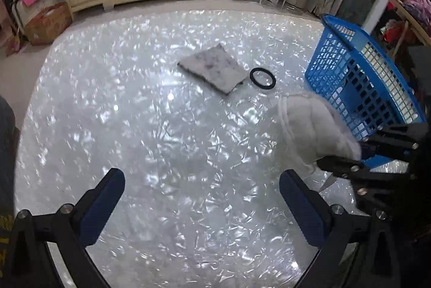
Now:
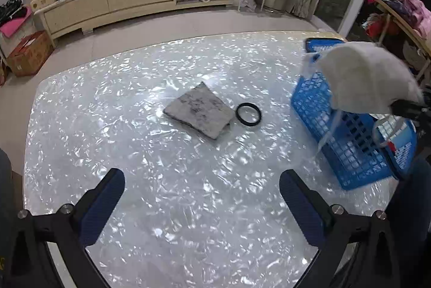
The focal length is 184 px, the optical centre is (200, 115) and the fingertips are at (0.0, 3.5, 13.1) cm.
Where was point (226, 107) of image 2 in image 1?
[240, 68]
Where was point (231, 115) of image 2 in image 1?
[245, 75]
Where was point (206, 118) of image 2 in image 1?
[220, 74]
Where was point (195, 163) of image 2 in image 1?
[204, 114]
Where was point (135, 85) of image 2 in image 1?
[153, 41]
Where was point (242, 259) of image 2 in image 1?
[243, 226]
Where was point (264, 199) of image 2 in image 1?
[272, 164]
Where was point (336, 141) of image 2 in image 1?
[349, 115]
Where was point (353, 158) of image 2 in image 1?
[366, 132]
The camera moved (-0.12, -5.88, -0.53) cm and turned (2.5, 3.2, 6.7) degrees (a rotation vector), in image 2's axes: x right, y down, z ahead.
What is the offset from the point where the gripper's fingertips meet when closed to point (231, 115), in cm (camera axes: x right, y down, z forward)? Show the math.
In image 1: (245, 75)
Lens distortion: small
With the camera's turn undone = (245, 75) rotated by (-2.5, -3.2, -6.7) degrees = (230, 79)
Disparity in y = 79 - 115 = -36 px
Pixels from centre = 79 - 115 = -36 px
Depth = (focal length * move down - pixels from centre * move ahead) / disparity = (184 * (-5.88) - (-36) * (-0.53)) / (-36) = (-1081.92 - 19.08) / (-36) = -1101 / (-36) = 30.6 cm
Right of the camera = (x - centre x) * depth / focal length = (231 - 200) * 30.6 / 184 = 5.2 cm
Down from the camera = (y - centre y) * depth / focal length = (115 - 115) * 30.6 / 184 = 0.0 cm
Offset = (right, down, depth) - fingertips = (5.2, 0.0, 30.6) - (0.0, 3.5, 13.1) = (5.2, -3.5, 17.5) cm
Would closing now pinch that exact spot? no
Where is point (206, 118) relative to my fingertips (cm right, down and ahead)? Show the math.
In image 1: (220, 74)
Lens distortion: small
With the camera's turn undone = (220, 74) rotated by (-2.5, -3.2, -6.7) degrees = (205, 81)
Disparity in y = 81 - 118 = -37 px
Pixels from centre = 81 - 115 = -34 px
Depth = (focal length * move down - pixels from centre * move ahead) / disparity = (184 * (-5.88) - (-34) * (-0.53)) / (-37) = (-1081.92 - 18.02) / (-37) = -1099.94 / (-37) = 29.7 cm
Right of the camera = (x - centre x) * depth / focal length = (206 - 200) * 29.7 / 184 = 1.0 cm
Down from the camera = (y - centre y) * depth / focal length = (118 - 115) * 29.7 / 184 = 0.5 cm
Offset = (right, down, depth) - fingertips = (1.0, 0.5, 29.7) - (0.0, 3.5, 13.1) = (1.0, -3.0, 16.6) cm
Would closing now pinch that exact spot? no
